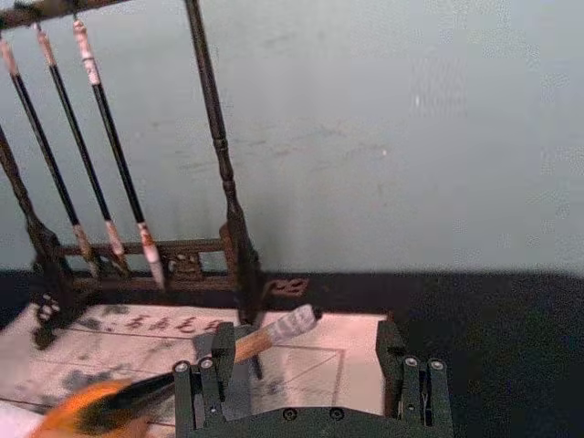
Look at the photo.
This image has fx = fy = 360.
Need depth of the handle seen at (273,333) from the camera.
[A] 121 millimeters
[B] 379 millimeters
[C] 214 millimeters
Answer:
C
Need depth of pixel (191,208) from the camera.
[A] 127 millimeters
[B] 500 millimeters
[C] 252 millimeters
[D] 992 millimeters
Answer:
B
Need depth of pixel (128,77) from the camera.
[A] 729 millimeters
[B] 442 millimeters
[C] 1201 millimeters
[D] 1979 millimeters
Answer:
B
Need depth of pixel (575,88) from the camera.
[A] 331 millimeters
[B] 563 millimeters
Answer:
A
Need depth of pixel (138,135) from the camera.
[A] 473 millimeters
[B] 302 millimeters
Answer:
A
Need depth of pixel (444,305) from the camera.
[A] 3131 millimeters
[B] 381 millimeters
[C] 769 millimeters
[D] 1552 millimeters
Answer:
B
